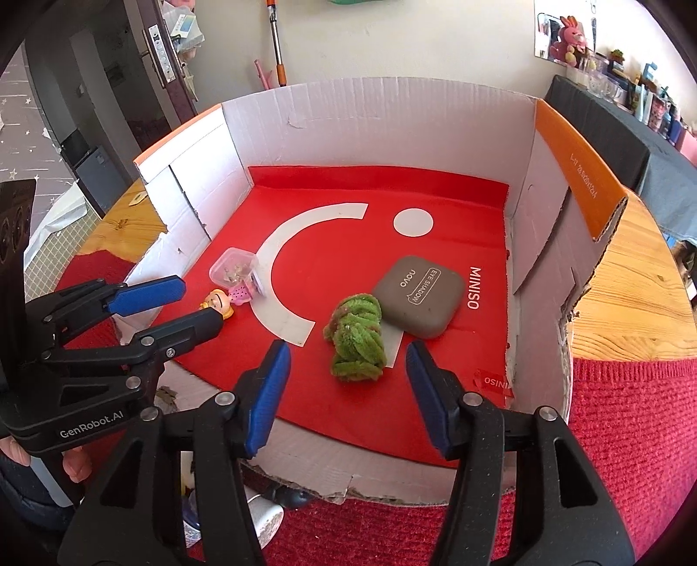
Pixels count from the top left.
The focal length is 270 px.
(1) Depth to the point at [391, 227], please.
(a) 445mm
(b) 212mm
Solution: b
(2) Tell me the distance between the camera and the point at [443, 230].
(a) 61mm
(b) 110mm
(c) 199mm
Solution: c
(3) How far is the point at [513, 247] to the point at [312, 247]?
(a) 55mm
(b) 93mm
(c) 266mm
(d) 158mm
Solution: d
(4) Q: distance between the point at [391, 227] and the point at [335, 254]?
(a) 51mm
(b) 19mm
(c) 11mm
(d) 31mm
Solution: a
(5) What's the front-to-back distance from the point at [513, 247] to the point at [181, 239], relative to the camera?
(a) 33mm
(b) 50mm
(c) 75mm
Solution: a
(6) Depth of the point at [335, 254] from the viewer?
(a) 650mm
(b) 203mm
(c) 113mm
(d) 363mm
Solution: b
